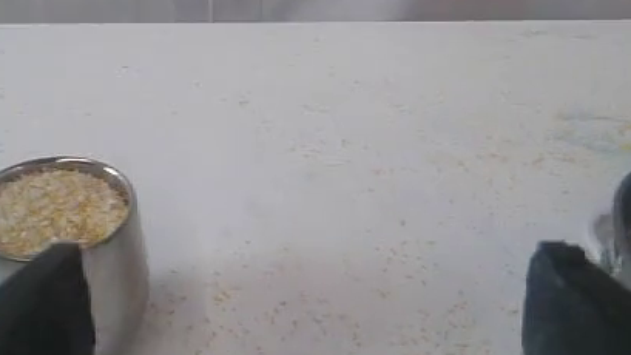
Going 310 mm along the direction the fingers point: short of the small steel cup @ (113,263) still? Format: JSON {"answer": false}
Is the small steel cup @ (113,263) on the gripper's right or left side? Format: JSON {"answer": "left"}
